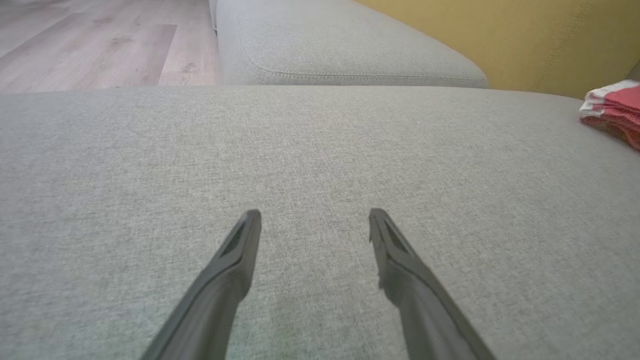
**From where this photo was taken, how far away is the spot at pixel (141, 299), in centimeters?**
Approximately 10.4 cm.

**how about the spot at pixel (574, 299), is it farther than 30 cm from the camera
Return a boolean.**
false

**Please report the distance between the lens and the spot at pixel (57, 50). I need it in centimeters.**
I'd say 129.9 cm.

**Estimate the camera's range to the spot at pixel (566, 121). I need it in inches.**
I'd estimate 12.9 in.

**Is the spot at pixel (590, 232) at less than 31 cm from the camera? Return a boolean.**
true

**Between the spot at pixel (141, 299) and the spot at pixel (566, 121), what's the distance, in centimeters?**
Best guess: 44.3 cm.

